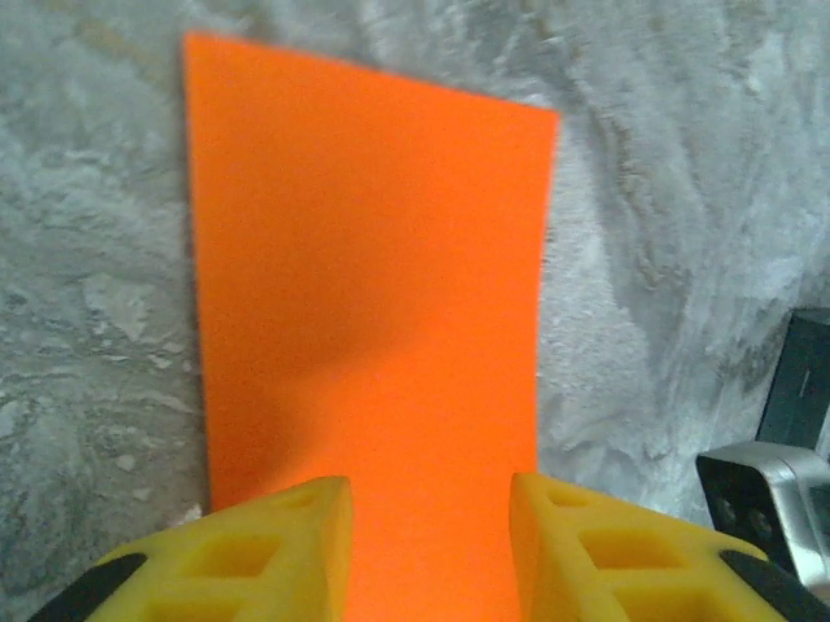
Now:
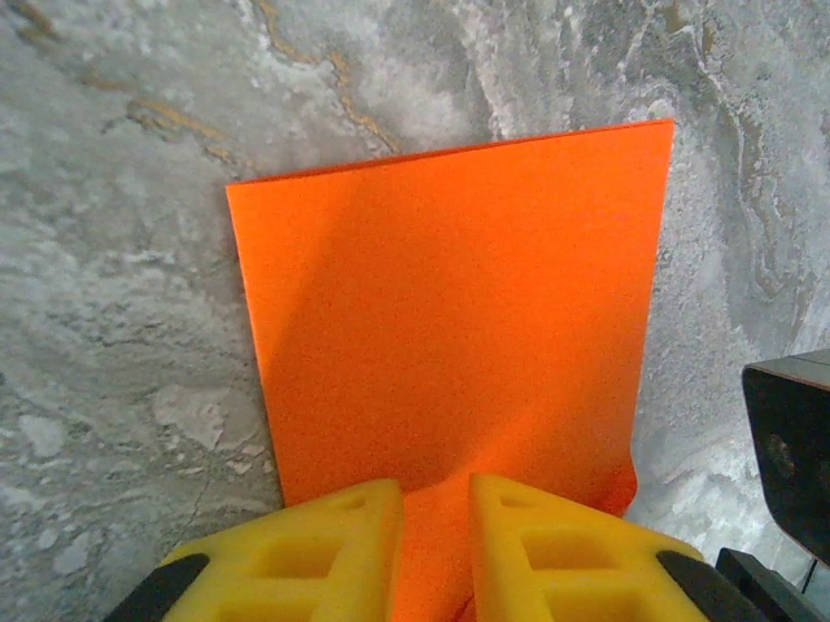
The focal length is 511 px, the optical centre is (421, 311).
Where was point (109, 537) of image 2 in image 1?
[36, 409]
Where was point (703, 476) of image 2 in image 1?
[602, 449]
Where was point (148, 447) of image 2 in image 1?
[77, 328]
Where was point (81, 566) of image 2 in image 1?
[7, 434]
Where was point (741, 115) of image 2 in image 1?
[607, 119]
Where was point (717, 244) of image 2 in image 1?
[597, 228]
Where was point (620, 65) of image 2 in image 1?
[498, 60]
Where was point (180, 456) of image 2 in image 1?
[107, 342]
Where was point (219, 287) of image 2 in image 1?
[149, 191]
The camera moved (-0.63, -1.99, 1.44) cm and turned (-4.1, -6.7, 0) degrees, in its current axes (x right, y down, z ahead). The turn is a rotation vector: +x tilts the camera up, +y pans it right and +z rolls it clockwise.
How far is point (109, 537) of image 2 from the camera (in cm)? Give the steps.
Match in image 1: (36, 409)
Lens distortion: small
With the camera's turn undone = (36, 409) rotated by (4.1, 6.7, 0) degrees = (126, 366)
Disparity in y = 366 - 537 = -171 px
Pixels from centre = 366 - 311 = 55 px
Depth = (focal length × move down - pixels from centre × move ahead) / disparity = (511 × (-1.99) - 55 × 1.44) / (-171) = (-1016.89 - 79.2) / (-171) = -1096.09 / (-171) = 6.4 cm
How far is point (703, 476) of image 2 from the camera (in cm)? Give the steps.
Match in image 1: (602, 449)
Lens distortion: small
With the camera's turn undone = (602, 449) rotated by (4.1, 6.7, 0) degrees = (669, 416)
Disparity in y = 416 - 476 = -60 px
Pixels from centre = 416 - 311 = 105 px
Depth = (focal length × move down - pixels from centre × move ahead) / disparity = (511 × (-1.99) - 105 × 1.44) / (-60) = (-1016.89 - 151.2) / (-60) = -1168.09 / (-60) = 19.5 cm
